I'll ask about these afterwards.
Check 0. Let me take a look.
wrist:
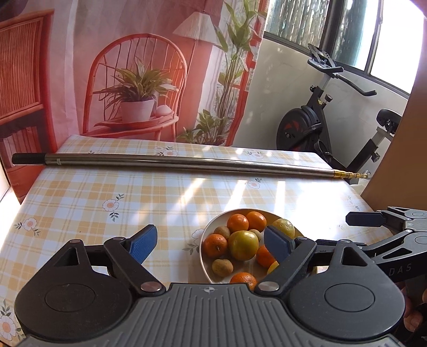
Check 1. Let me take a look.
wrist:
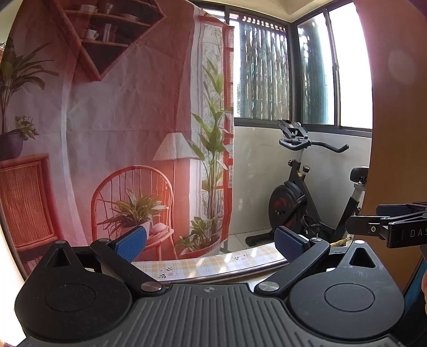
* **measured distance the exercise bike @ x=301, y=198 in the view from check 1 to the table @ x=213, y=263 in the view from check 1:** 91.8 cm.
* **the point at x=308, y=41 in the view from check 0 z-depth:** 133.5 cm.
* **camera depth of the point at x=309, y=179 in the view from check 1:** 153.2 cm.
